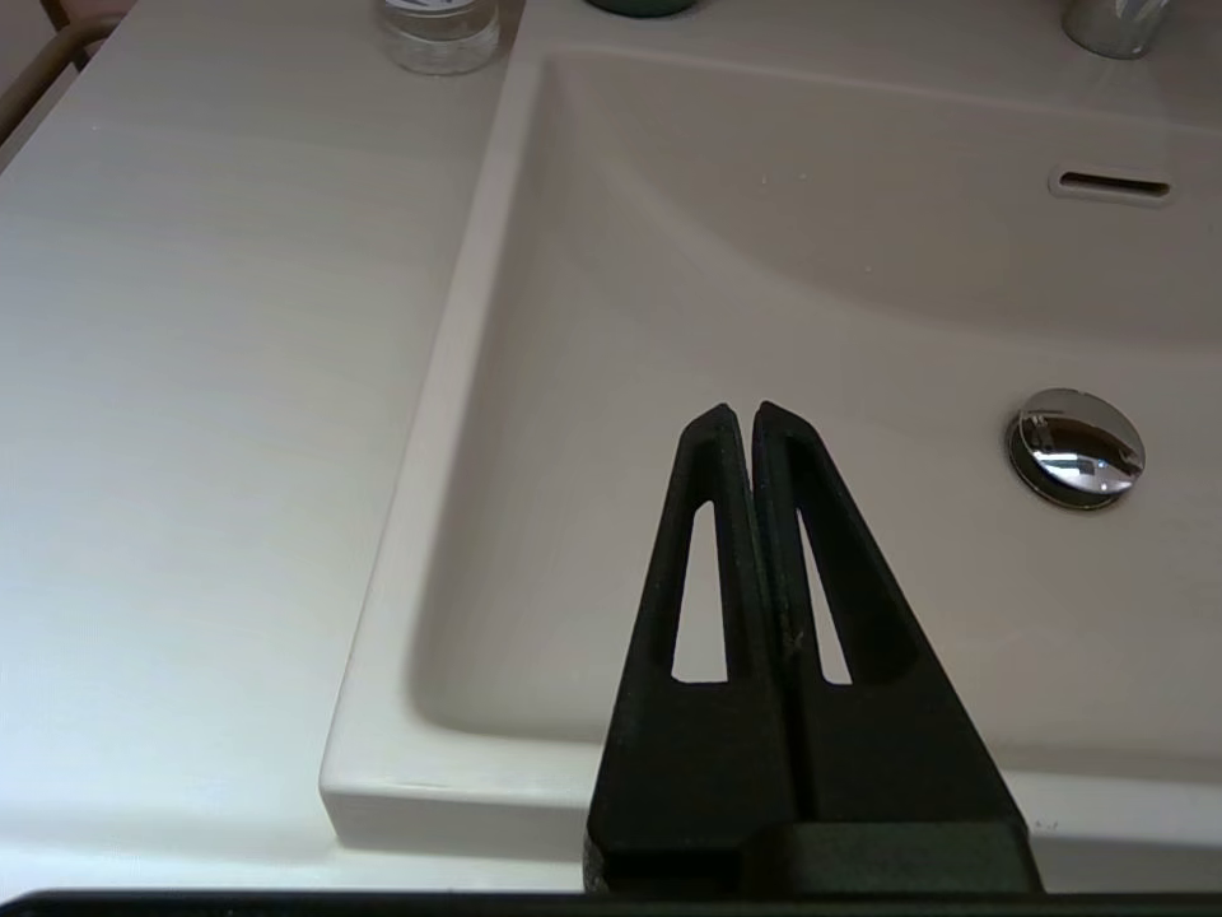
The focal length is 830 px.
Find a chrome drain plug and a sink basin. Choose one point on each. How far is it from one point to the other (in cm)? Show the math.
Chrome drain plug: at (1074, 447), depth ~ 43.0 cm
Sink basin: at (900, 246), depth ~ 44.5 cm
Gap across the image ~ 14.0 cm
Depth gap = 44.5 - 43.0 = 1.5 cm
Straight-line distance = sqrt(gap across the image**2 + depth gap**2) = sqrt(14.0**2 + 1.5**2) = 14.1 cm
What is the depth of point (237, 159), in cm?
40.7
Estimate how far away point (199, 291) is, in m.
0.368
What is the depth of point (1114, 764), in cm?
33.6
